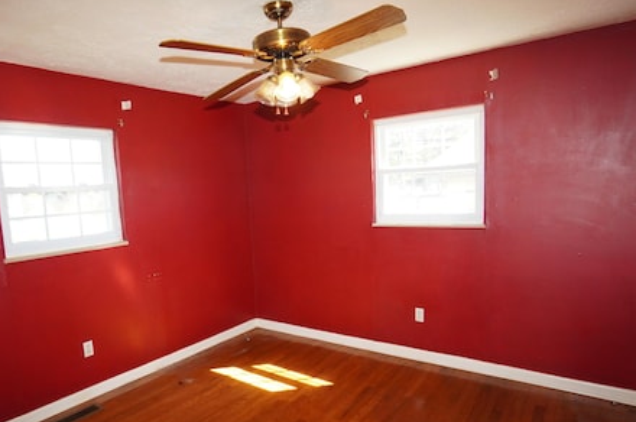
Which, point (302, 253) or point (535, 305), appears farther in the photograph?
point (302, 253)

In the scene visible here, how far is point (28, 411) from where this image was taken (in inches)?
101

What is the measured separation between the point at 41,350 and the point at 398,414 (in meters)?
2.54

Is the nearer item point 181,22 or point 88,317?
point 181,22

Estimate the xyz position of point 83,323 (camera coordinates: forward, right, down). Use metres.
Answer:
(2.93, -1.81, 0.86)

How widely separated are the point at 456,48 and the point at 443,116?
528 millimetres

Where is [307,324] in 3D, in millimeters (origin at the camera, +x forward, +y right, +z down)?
(4223, -128, 1194)

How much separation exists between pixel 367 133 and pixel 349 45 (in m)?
1.09

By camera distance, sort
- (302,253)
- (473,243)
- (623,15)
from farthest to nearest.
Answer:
(302,253) > (473,243) > (623,15)

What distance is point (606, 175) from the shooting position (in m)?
2.88

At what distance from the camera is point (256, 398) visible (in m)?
2.99

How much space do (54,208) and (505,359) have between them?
11.9 ft

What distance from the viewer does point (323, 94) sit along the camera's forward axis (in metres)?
3.94

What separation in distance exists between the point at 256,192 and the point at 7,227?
2371 millimetres

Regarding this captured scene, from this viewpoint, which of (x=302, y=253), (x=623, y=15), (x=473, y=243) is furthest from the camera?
(x=302, y=253)

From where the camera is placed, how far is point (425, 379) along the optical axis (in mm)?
3263

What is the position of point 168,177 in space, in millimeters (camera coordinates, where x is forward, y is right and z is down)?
(3654, -1382, -308)

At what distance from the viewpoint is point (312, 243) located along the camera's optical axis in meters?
4.14

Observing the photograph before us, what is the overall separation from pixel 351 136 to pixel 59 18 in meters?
2.44

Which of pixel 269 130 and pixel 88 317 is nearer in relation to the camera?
pixel 88 317

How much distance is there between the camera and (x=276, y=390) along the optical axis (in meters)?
3.10

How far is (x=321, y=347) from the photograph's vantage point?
397 centimetres

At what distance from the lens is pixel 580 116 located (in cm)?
293
